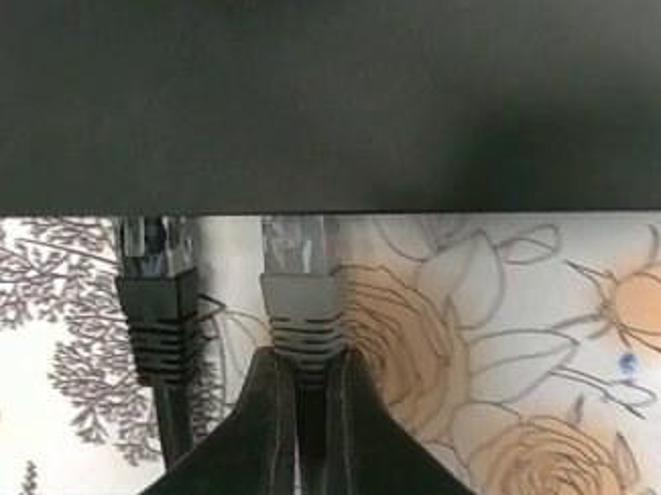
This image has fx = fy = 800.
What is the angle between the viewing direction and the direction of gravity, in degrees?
20
